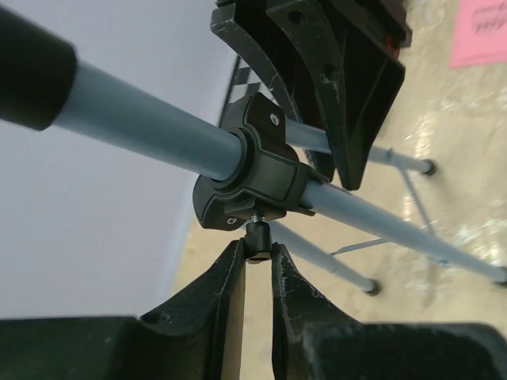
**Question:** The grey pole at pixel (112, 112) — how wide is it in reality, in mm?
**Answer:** about 18 mm

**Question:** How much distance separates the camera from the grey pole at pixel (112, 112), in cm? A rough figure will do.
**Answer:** about 9 cm

